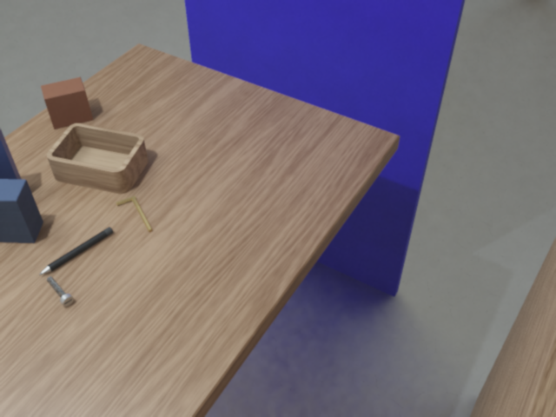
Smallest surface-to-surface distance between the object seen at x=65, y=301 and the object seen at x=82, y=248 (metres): 0.013
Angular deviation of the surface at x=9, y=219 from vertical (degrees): 0
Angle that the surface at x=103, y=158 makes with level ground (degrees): 0
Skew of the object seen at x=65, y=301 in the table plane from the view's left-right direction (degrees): 48
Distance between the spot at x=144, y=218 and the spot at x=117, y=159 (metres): 0.138
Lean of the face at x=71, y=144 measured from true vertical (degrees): 0
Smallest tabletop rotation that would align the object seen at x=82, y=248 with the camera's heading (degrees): 45
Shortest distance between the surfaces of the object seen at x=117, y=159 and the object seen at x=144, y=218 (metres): 0.015
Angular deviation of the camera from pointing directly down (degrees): 44
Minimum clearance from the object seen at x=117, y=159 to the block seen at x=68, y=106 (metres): 0.055
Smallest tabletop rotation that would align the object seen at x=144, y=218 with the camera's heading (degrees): 28
